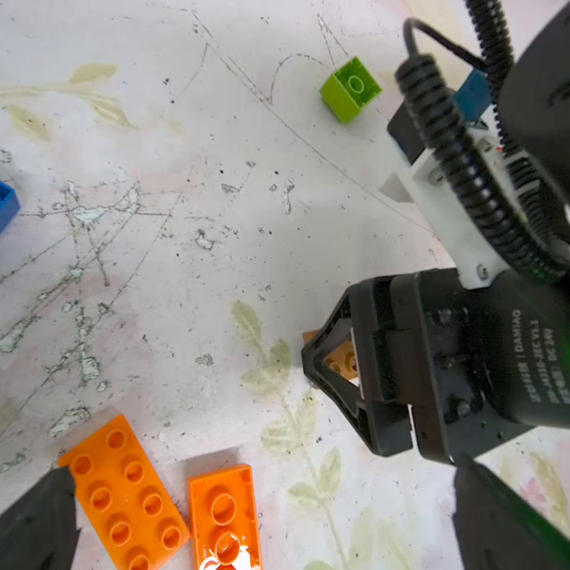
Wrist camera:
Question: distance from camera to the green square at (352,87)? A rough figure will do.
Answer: 30 cm

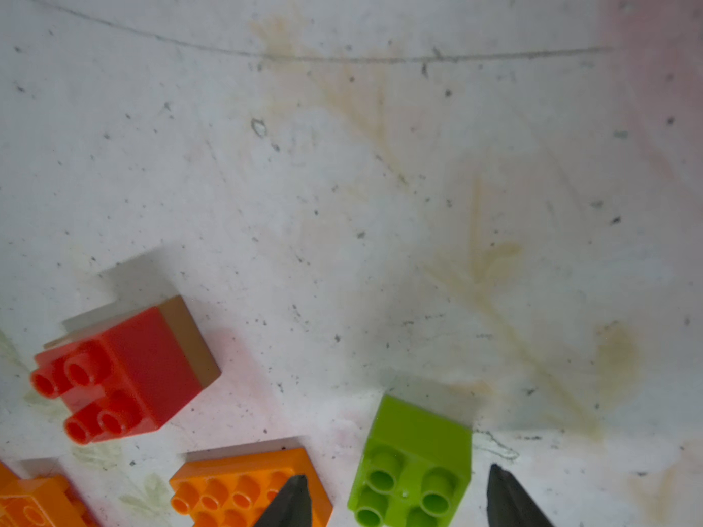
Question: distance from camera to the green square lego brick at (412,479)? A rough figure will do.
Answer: 10 cm

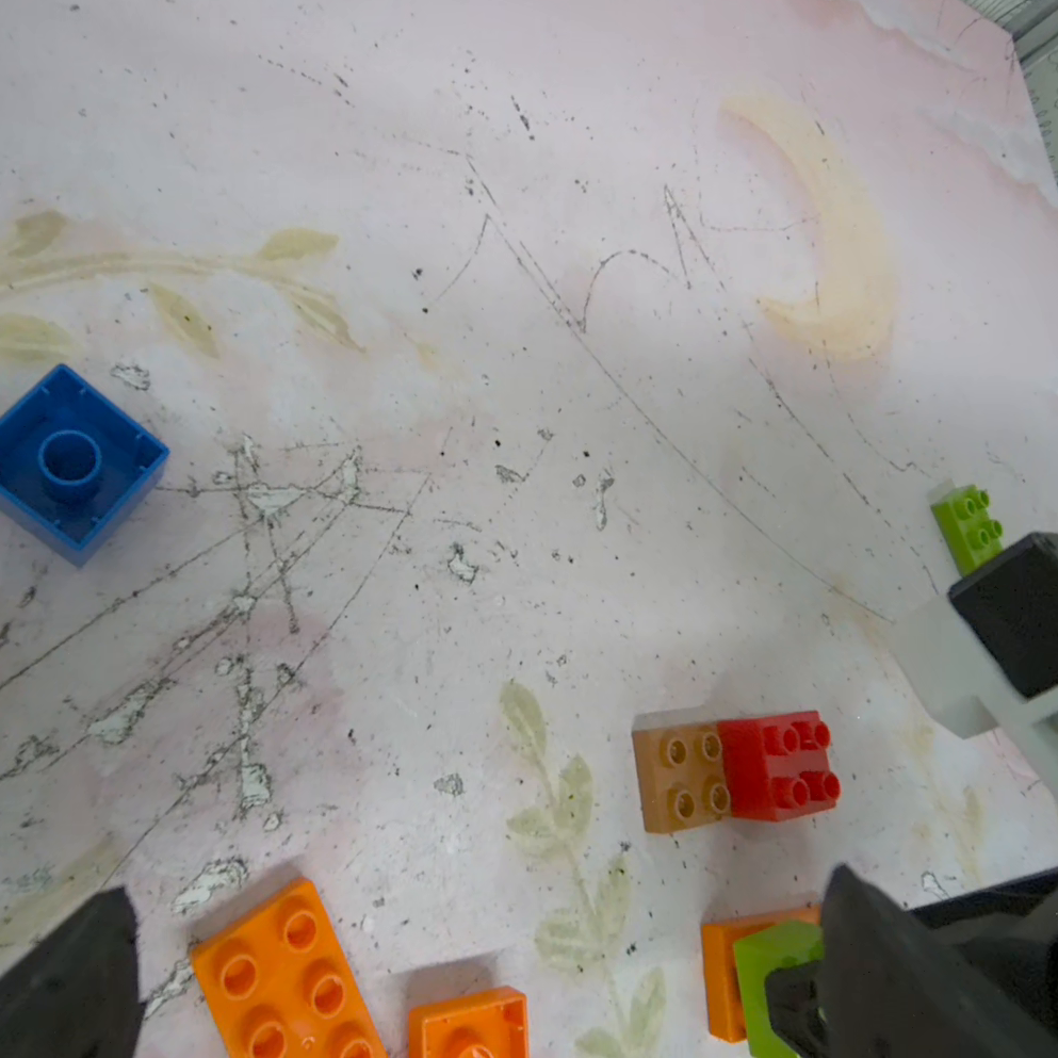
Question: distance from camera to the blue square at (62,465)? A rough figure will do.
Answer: 17 cm

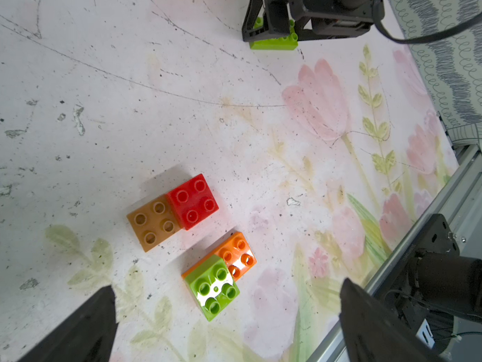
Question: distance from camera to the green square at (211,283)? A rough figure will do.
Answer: 18 cm

